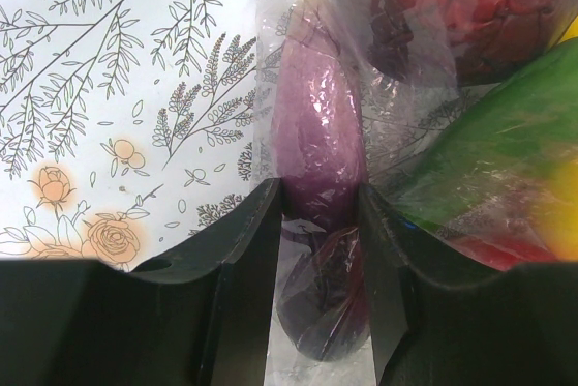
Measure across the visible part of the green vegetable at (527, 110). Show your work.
True size ≈ 3.0 cm
Edge pixels: (510, 79), (558, 162)
Size in the image = √((558 − 510)² + (162 − 79)²) = 96 px
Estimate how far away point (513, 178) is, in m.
0.132
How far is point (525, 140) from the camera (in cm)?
12.6
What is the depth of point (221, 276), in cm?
6.8
